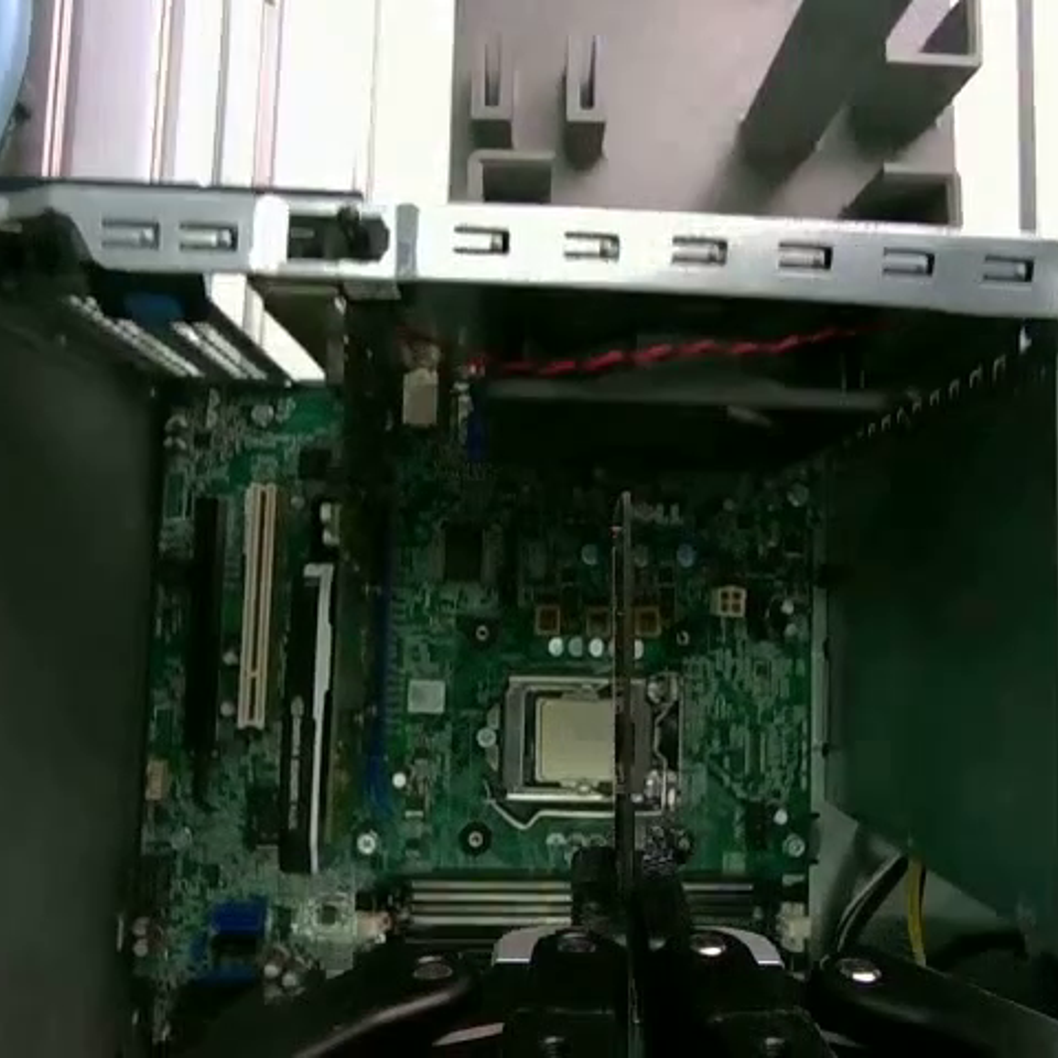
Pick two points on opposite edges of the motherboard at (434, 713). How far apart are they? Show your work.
Actual span ≈ 24.3 cm
Edges: (150, 713), (807, 713)
Span in the image = 807 - 150 = 657 px
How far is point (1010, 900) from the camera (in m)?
0.209
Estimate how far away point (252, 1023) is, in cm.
9.2
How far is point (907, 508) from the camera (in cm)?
27.5
